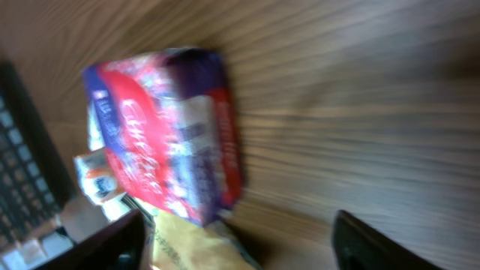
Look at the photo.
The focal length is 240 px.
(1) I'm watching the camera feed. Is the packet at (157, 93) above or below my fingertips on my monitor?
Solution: Above.
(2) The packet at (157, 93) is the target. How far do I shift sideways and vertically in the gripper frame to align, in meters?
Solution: Left 0.049m; up 0.032m.
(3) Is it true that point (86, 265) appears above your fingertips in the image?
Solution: No.
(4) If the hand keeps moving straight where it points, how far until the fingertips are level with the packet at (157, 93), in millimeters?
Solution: 72mm.
